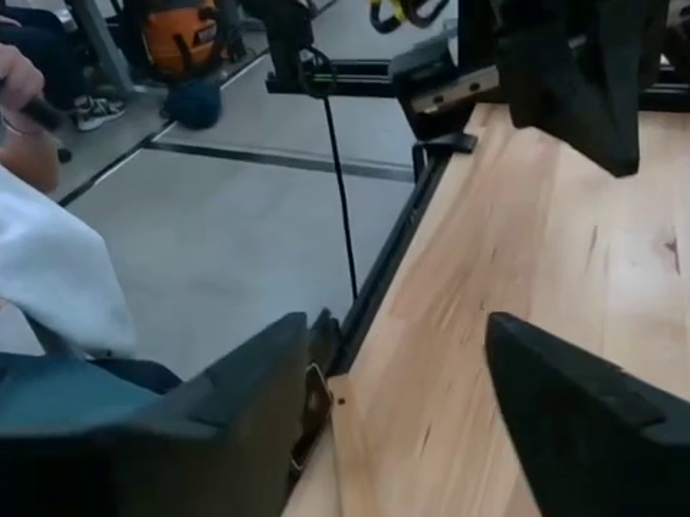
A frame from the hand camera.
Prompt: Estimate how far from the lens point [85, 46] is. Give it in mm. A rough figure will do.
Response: 2891 mm

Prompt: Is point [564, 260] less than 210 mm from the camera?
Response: No

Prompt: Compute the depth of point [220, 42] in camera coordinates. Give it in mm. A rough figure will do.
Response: 2703 mm

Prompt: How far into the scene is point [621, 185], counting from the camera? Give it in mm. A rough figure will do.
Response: 379 mm

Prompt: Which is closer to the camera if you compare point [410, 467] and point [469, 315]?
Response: Point [410, 467]

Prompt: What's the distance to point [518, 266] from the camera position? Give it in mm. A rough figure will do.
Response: 334 mm

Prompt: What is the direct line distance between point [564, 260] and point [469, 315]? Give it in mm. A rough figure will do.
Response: 85 mm

